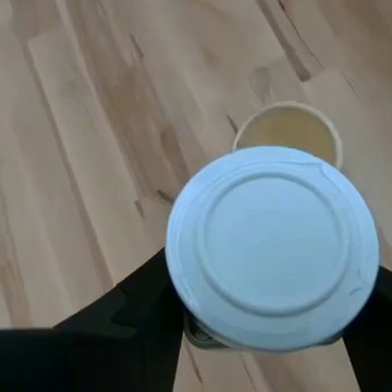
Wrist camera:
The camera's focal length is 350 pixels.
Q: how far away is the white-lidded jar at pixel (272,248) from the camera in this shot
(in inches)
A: 2.7 inches
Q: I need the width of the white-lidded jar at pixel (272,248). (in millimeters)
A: 44 millimeters
